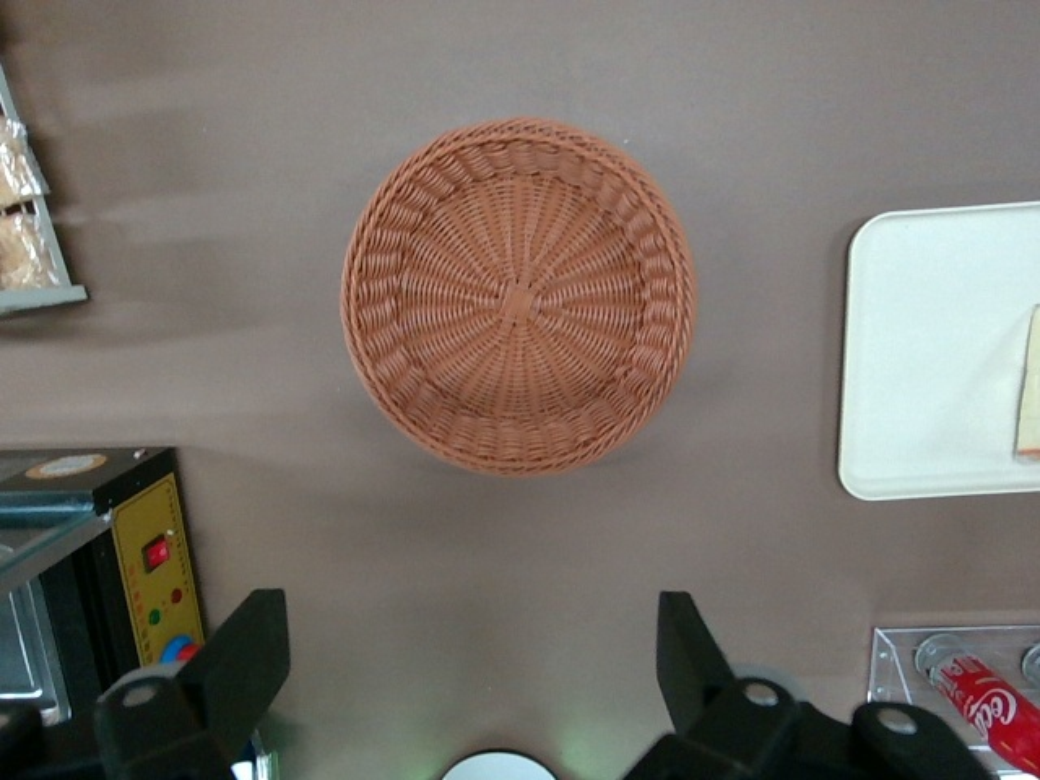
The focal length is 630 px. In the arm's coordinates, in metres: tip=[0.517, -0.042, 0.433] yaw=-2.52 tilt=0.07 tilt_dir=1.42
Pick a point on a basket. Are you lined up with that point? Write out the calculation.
Basket: at (517, 304)
Going straight down, the gripper lands at: (529, 358)
Error right in the picture ≈ -0.010 m
Error up in the picture ≈ 0.049 m
Picture right, in the arm's axes = (cos(yaw), sin(yaw)) = (cos(-2.52), sin(-2.52)) = (-0.813, -0.582)
Picture up, in the arm's axes = (-sin(yaw), cos(yaw)) = (0.582, -0.813)
Move = error right * picture right + error up * picture up = -0.010 * (-0.813, -0.582) + 0.049 * (0.582, -0.813) = (0.037, -0.034) m
New position = tip + move = (0.517, -0.042) + (0.037, -0.034) = (0.554, -0.076) m
Length of the move = sqrt(0.037^2 + (-0.034)^2) = 0.050 m
Lined up (within 0.02 m)? 0.050 >= 0.02, so no
